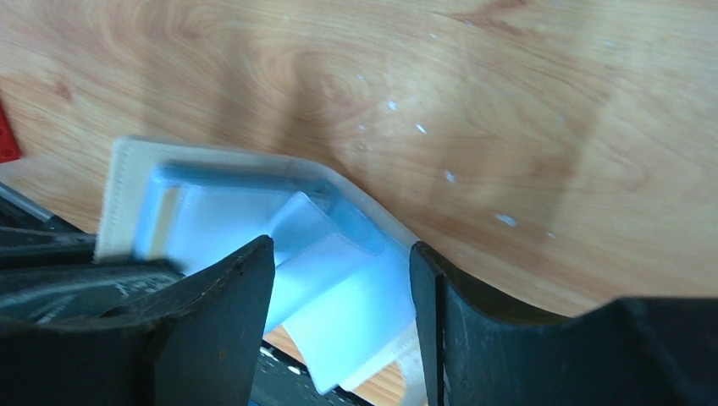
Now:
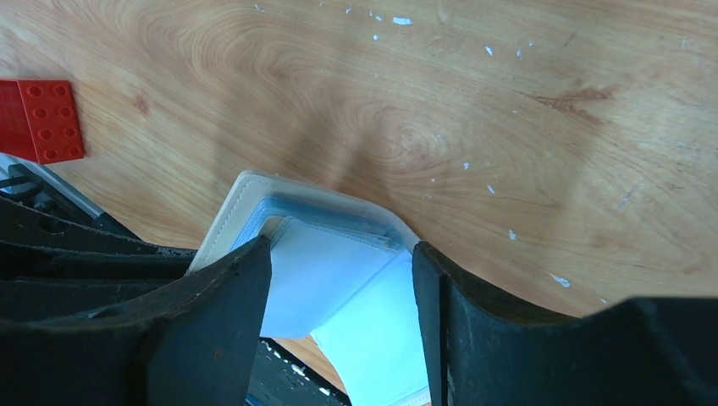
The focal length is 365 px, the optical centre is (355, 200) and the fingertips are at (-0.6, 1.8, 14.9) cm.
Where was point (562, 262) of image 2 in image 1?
[504, 199]
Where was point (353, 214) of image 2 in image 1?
[274, 174]
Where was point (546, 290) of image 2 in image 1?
[492, 232]
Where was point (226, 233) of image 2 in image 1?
[125, 213]
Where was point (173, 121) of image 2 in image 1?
[98, 105]
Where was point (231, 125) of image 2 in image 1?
[155, 100]
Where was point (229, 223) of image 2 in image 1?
[124, 201]
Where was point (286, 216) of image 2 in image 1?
[183, 183]
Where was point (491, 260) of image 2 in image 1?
[433, 208]
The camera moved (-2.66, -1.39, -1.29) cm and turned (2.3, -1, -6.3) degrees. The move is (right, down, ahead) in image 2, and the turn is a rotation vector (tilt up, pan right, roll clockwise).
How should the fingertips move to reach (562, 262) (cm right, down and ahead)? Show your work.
Match in image 1: (504, 199)
Lens distortion: small
Without the rotation = (504, 199) rotated by (-2.3, 1, 6.3) degrees = (510, 231)
Disparity in x = 510 − 562 = -52 px
Pixels from centre = 510 − 355 = 155 px
Depth = (focal length × move right − pixels from centre × move ahead) / disparity = (365 × (-2.66) − 155 × (-1.29)) / (-52) = (-970.9 − (-199.95)) / (-52) = -770.95 / (-52) = 14.8 cm
Right of the camera = (x − centre x) × depth / focal length = (562 − 355) × 14.8 / 365 = 8.4 cm
Down from the camera = (y − centre y) × depth / focal length = (262 − 200) × 14.8 / 365 = 2.5 cm
Offset = (right, down, depth) − fingertips = (8.4, 2.5, 14.8) − (-0.6, 1.8, 14.9) = (9.0, 0.7, -0.1) cm
Would closing now pinch that exact spot? no
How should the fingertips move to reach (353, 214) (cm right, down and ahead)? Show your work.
Match in image 1: (274, 174)
Lens distortion: small
Without the rotation = (274, 174) rotated by (-2.3, 1, 6.3) degrees = (283, 180)
Disparity in x = 283 − 353 = -70 px
Pixels from centre = 283 − 355 = -72 px
Depth = (focal length × move right − pixels from centre × move ahead) / disparity = (365 × (-2.66) − (-72) × (-1.29)) / (-70) = (-970.9 − 92.88) / (-70) = -1063.78 / (-70) = 15.2 cm
Right of the camera = (x − centre x) × depth / focal length = (353 − 355) × 15.2 / 365 = -0.1 cm
Down from the camera = (y − centre y) × depth / focal length = (214 − 200) × 15.2 / 365 = 0.6 cm
Offset = (right, down, depth) − fingertips = (-0.1, 0.6, 15.2) − (-0.6, 1.8, 14.9) = (0.5, -1.2, 0.3) cm
Would closing now pinch that exact spot? maybe
